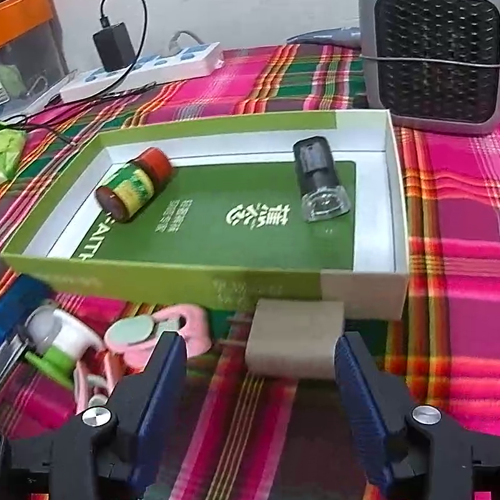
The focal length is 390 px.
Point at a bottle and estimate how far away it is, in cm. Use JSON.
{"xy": [147, 174], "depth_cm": 25.6}
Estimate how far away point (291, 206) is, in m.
0.242
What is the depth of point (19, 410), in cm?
16.9
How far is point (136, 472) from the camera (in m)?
0.066
